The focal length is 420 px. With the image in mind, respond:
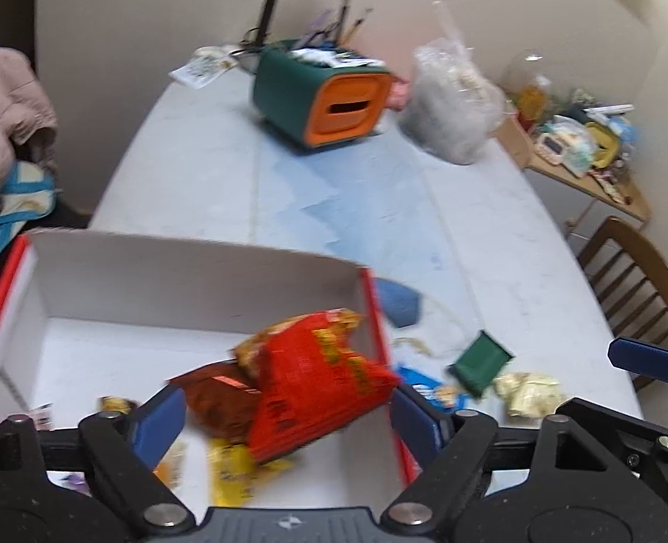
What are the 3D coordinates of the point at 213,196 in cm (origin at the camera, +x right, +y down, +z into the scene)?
(-14.9, -9.5, 50.2)

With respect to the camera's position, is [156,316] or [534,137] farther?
[534,137]

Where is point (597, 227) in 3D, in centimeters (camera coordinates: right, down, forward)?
(78.0, -13.6, 104.6)

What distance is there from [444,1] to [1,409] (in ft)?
3.836

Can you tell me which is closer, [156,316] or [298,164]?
[156,316]

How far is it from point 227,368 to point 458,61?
71.4 cm

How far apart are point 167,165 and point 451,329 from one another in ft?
1.375

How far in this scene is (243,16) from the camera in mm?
883

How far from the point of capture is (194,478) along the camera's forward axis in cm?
27.7

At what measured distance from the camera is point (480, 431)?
0.290ft

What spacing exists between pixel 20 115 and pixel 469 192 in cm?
94.7

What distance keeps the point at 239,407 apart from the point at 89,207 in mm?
1258

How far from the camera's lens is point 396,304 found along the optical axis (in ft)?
1.556

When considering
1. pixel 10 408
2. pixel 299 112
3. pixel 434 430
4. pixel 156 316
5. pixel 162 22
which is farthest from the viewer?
pixel 162 22

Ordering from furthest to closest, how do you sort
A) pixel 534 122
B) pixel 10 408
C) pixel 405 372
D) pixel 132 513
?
pixel 534 122 → pixel 405 372 → pixel 10 408 → pixel 132 513

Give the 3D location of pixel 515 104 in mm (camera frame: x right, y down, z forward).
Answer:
(478, -433, 951)

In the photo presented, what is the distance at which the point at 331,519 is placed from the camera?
59 millimetres

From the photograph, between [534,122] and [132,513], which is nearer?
[132,513]

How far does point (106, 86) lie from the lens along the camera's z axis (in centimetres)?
95.0

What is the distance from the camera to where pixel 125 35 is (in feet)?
2.813

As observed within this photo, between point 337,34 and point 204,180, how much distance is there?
0.332m

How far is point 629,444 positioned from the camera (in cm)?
10.1

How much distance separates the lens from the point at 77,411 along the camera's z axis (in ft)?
0.902
